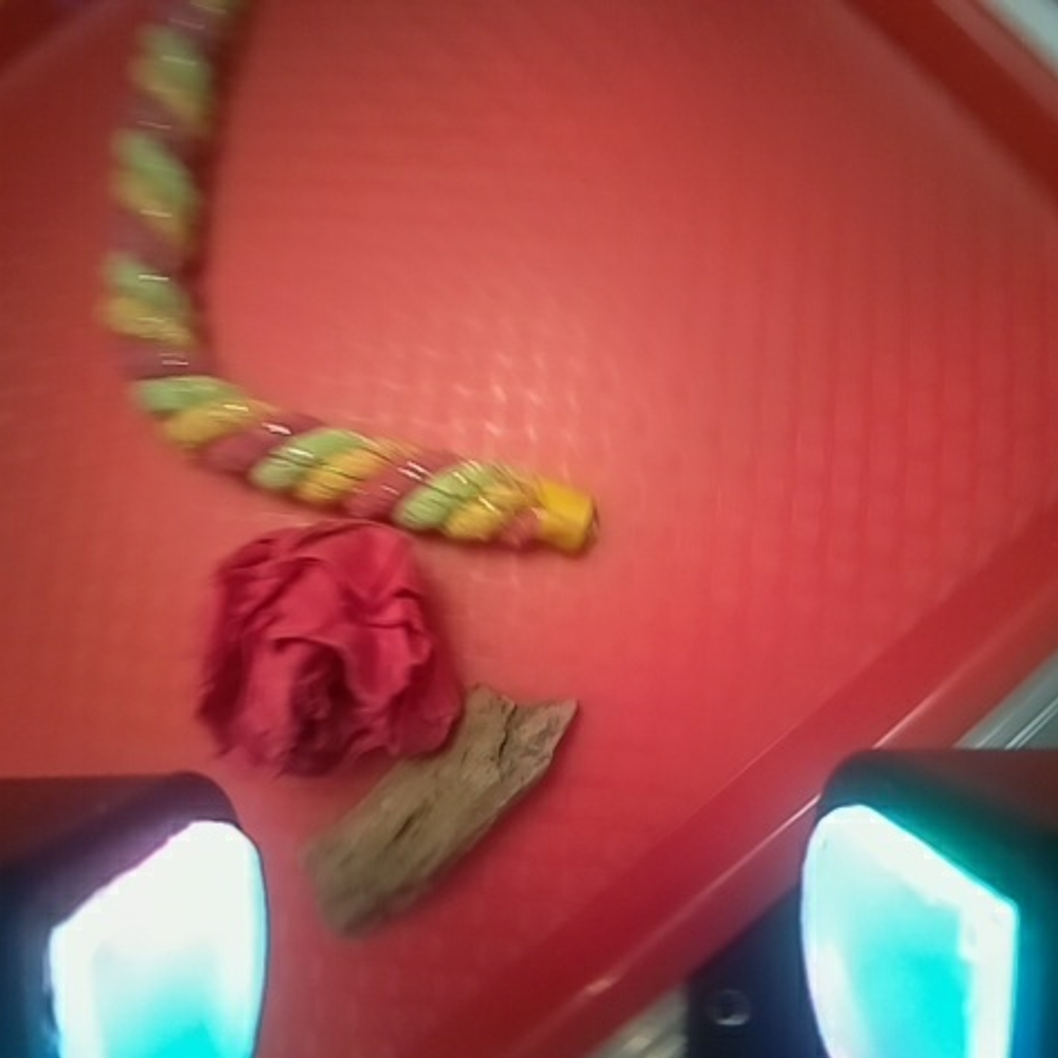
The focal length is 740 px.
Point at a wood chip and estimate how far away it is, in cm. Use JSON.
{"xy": [426, 815], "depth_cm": 14.3}
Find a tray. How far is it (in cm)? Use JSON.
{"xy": [804, 278], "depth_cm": 16.3}
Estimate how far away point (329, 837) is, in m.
0.147
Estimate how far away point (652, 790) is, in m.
0.152
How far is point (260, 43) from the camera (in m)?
0.181
